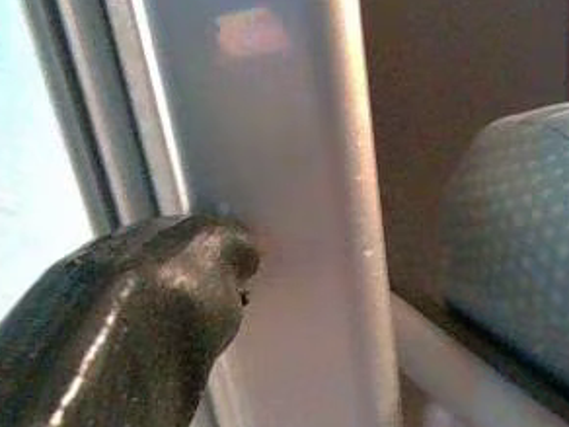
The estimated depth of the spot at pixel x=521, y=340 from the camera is 25.4 centimeters.
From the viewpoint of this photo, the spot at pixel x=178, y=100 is 9.9 centimeters away.
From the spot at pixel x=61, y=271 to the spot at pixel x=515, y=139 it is 20.9 centimeters.
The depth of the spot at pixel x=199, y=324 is 8.8 centimeters.
